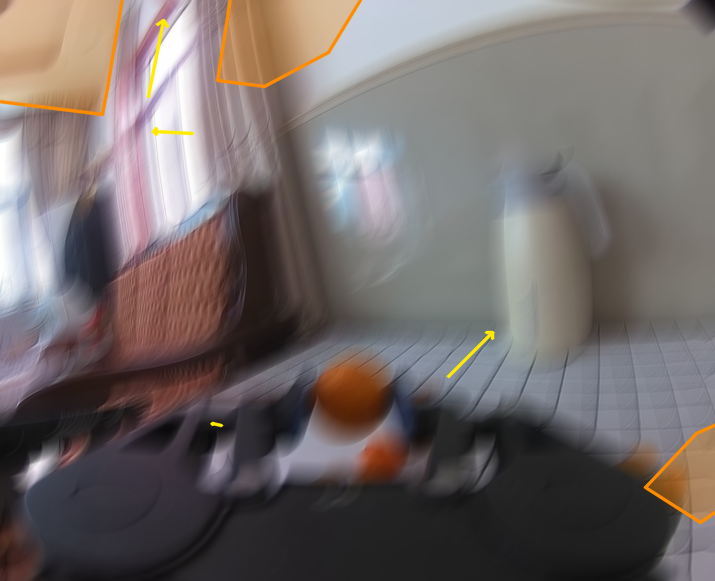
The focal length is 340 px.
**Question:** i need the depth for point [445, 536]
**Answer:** 0.041 metres

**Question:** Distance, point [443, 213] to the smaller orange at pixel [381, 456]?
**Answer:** 0.470 metres

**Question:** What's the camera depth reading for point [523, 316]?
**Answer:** 0.413 metres

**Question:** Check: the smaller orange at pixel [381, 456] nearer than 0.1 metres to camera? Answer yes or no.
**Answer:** No

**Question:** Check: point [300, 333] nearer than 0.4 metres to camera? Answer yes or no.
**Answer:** No

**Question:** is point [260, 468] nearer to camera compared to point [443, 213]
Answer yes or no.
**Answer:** Yes

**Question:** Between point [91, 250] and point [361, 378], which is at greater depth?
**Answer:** Point [91, 250]

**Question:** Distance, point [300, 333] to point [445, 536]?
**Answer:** 0.813 metres

